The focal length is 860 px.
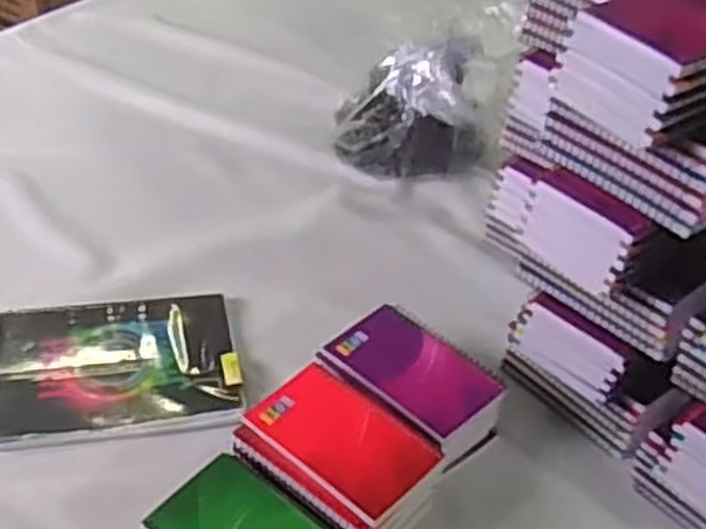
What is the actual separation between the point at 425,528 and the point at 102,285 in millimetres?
383

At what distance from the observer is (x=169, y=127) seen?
3.469ft

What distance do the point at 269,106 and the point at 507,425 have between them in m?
0.558

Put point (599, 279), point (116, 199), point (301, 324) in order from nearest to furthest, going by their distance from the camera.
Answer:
1. point (599, 279)
2. point (301, 324)
3. point (116, 199)

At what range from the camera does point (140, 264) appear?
0.845 metres

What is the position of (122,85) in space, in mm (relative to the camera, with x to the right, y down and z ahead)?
(-307, -236, 1106)

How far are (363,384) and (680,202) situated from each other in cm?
25.9

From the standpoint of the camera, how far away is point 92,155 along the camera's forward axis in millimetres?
1003

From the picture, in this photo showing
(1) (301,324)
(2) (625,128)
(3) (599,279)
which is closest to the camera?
(2) (625,128)

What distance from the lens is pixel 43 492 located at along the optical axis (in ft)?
2.139

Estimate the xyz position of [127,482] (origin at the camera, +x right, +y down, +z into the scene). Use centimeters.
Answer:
(-18.2, 17.5, 66.3)

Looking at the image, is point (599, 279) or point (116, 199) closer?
point (599, 279)

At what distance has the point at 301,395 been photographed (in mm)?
656

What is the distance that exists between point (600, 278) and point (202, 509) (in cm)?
31.7

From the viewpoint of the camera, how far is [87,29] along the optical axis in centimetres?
119.0

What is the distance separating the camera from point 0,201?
2.985 feet

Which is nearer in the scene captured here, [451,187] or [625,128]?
[625,128]

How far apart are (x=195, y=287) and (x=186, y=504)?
0.941 ft

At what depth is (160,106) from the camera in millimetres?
1089

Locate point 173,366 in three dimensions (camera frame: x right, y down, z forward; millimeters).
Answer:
(-163, 91, 752)

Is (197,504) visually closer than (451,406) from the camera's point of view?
Yes

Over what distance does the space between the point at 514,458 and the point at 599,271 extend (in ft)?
0.596

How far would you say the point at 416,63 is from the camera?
35.54 inches
